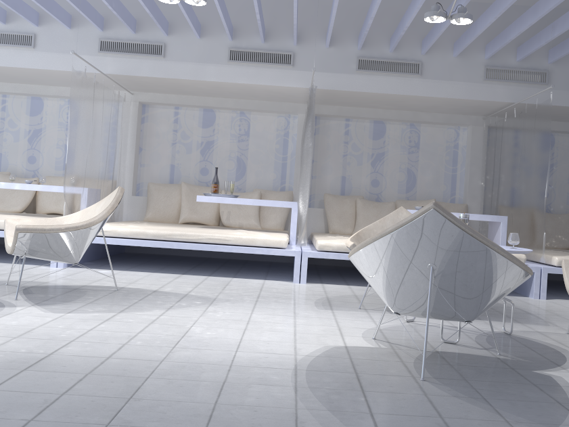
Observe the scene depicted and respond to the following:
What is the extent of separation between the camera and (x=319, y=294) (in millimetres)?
4905

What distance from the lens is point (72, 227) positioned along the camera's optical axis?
3.85 metres

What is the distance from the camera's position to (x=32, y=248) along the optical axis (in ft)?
12.7

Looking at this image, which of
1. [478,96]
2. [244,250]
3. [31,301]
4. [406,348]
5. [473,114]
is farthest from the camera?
[473,114]

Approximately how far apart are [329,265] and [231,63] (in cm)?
273

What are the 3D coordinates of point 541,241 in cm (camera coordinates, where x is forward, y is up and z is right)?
(557, -27, 242)

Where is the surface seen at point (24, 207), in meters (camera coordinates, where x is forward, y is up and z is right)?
(7.29, 0.08, -3.10)

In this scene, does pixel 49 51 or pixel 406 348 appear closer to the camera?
pixel 406 348

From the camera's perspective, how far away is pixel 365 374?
2.56 meters

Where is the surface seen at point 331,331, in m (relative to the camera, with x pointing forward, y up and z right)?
(3.41, -0.67, 0.27)

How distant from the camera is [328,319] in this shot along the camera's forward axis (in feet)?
12.4

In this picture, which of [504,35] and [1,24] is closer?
[504,35]

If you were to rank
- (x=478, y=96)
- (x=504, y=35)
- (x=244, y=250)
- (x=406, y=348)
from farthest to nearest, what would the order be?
(x=478, y=96), (x=504, y=35), (x=244, y=250), (x=406, y=348)

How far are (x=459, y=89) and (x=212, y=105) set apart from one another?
301 cm

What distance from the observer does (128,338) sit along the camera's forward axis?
296cm

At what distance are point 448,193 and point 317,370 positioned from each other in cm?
554

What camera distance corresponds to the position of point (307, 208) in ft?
18.3

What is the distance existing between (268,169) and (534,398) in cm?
563

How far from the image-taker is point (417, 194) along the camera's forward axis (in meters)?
7.68

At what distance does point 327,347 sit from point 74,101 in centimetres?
377

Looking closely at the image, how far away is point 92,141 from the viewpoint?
621cm

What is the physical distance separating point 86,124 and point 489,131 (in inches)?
182

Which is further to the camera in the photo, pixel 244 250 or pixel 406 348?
pixel 244 250
